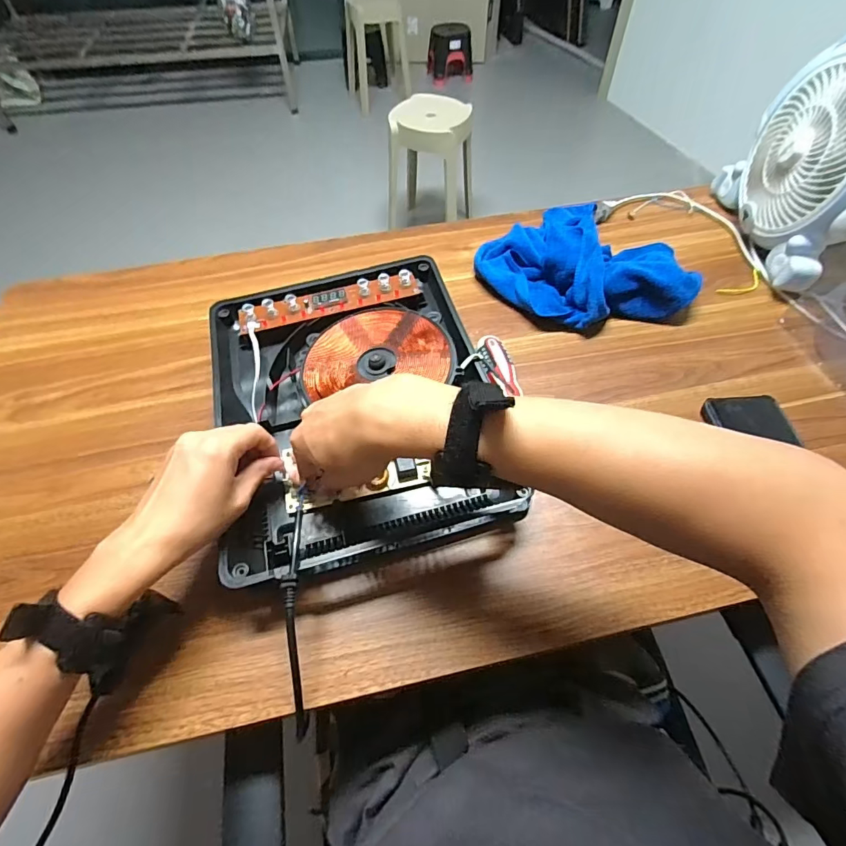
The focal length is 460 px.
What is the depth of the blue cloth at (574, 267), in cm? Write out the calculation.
Edge pixels: (512, 228), (677, 322)
True span ≈ 25.0 cm
Span in the image = √((677 - 512)² + (322 - 228)²) = 190 px
Distance from the camera = focal length · true span / span in the image = 460 · 25.0 / 190 = 60.5 cm
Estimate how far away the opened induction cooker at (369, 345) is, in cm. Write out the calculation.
Edge pixels: (216, 570), (530, 498)
True span ≈ 33.6 cm
Span in the image = √((530 - 216)² + (570 - 498)²) = 322 px
Distance from the camera = focal length · true span / span in the image = 460 · 33.6 / 322 = 48.0 cm
